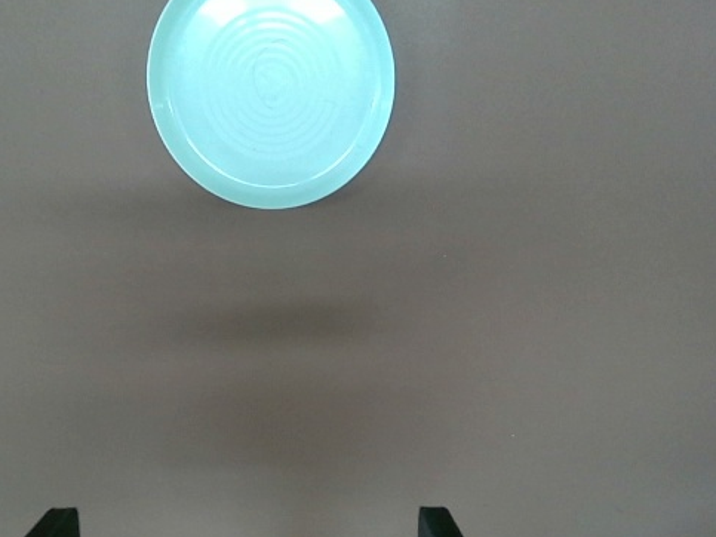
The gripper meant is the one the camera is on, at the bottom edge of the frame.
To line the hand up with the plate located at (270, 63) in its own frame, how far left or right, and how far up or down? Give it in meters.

The sideways and vertical offset from the gripper's axis to the plate located at (270, 63) is 0.002m left and 0.219m up.

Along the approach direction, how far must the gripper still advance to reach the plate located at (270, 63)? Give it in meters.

Counting only the direction the gripper points, the plate located at (270, 63) is ahead of the jaw tips by 0.289m.

